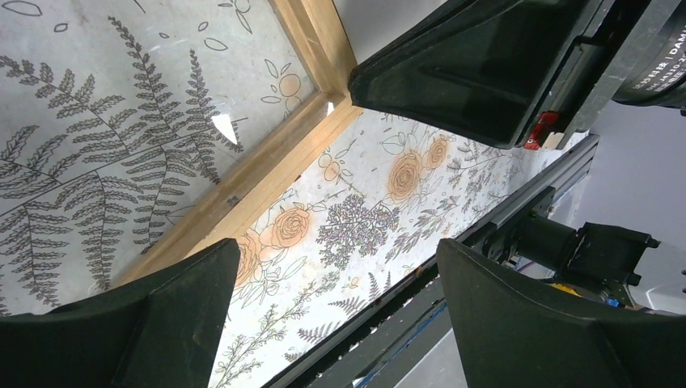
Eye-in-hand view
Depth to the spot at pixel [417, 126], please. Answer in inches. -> 10.2 in.
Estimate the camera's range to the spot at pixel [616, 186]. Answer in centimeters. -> 66.8 cm.
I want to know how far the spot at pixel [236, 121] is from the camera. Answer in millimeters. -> 163 mm.
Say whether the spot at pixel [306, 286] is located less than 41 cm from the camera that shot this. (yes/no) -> Yes.
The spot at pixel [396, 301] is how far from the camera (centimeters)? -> 33.6 cm.
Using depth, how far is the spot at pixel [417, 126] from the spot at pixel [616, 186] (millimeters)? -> 625 mm.
